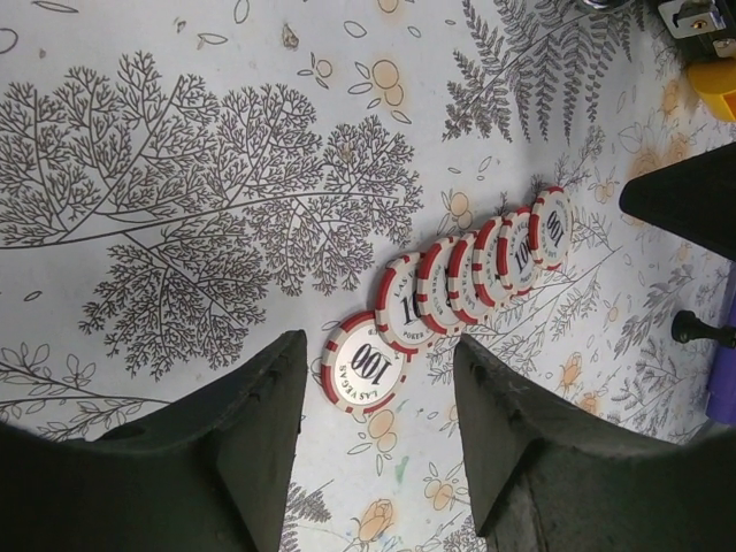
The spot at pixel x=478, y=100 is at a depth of 20.0 centimeters.
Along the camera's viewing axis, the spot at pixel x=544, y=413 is 8.4 centimeters out.
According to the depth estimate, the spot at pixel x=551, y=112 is 22.7 centimeters from the camera.
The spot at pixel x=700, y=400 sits 40.0 centimeters from the camera.
